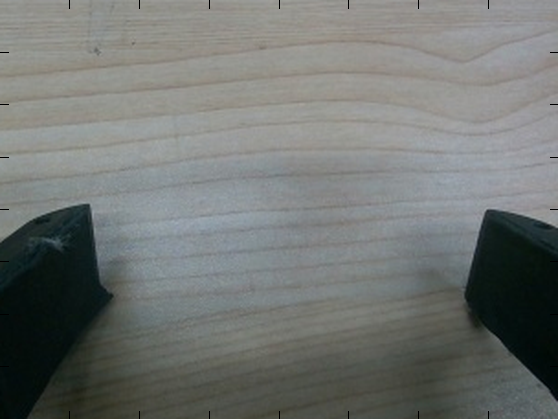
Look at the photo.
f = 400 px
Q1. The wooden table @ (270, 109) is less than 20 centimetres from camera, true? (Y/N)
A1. Y

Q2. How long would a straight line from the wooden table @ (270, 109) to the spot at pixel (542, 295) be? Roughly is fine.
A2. roughly 9 centimetres

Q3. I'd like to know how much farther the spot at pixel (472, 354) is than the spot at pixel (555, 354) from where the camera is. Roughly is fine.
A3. roughly 3 centimetres

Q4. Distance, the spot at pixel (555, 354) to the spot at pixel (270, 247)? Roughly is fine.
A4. roughly 6 centimetres

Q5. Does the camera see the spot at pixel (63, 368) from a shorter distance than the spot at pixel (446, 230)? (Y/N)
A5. Y

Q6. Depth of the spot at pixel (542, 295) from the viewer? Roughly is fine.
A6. roughly 7 centimetres

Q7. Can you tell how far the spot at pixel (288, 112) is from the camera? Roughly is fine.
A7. roughly 12 centimetres

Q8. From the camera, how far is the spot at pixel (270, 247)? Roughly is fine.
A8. roughly 10 centimetres

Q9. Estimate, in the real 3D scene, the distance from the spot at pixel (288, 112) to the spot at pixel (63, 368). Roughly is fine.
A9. roughly 9 centimetres

